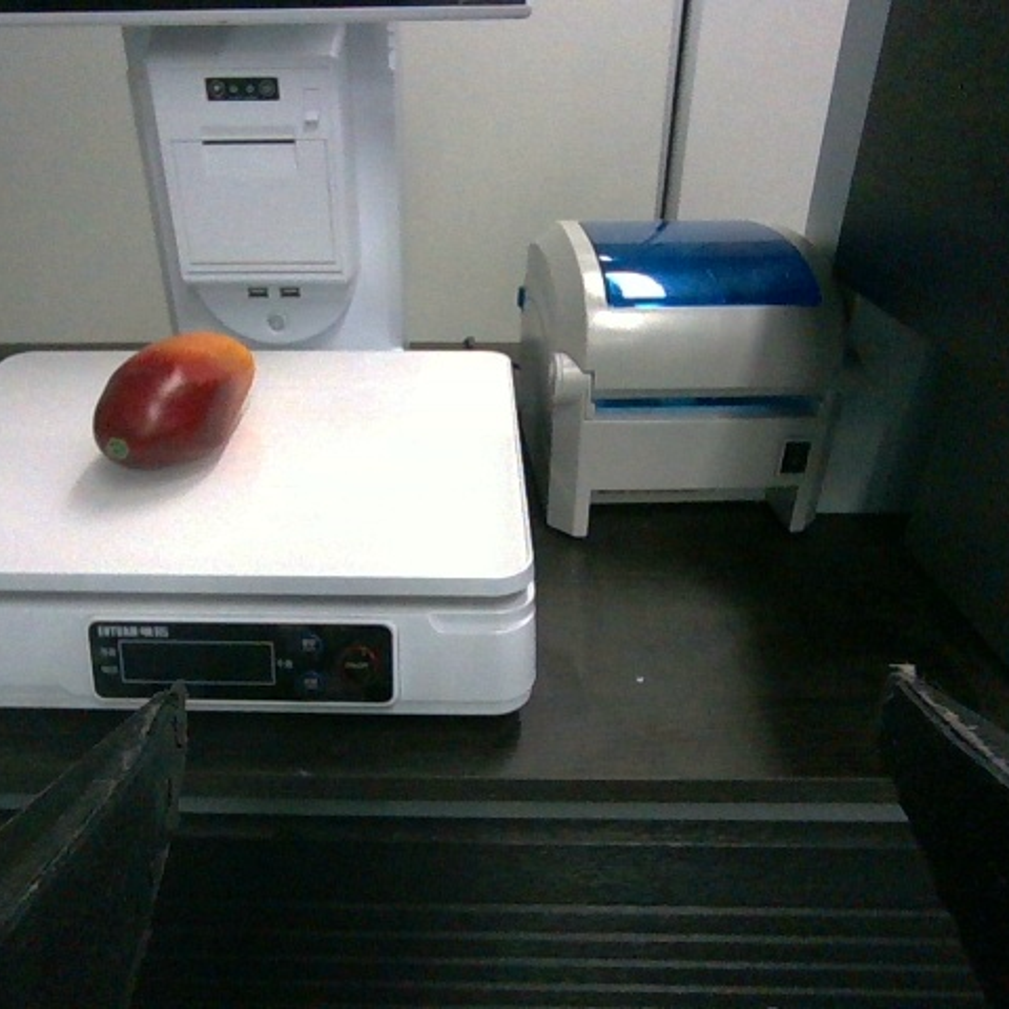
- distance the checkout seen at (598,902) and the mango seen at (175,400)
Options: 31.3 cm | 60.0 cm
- 31.3 cm
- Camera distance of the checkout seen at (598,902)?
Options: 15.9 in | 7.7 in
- 15.9 in
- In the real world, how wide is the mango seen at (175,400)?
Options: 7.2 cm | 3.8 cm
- 7.2 cm
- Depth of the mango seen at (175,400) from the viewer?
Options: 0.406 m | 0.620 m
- 0.406 m
